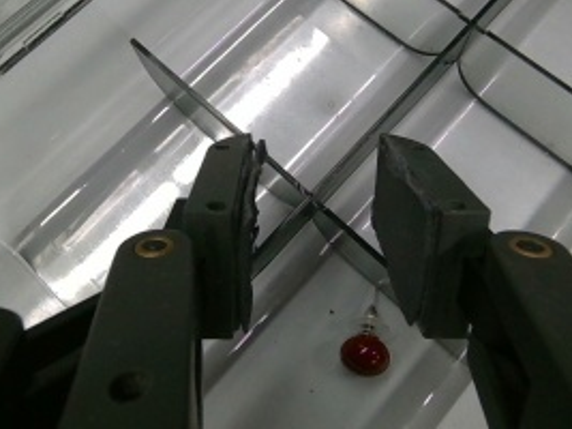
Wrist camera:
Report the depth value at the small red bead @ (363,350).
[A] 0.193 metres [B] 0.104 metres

B

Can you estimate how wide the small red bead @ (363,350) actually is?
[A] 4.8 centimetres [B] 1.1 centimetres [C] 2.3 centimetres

B

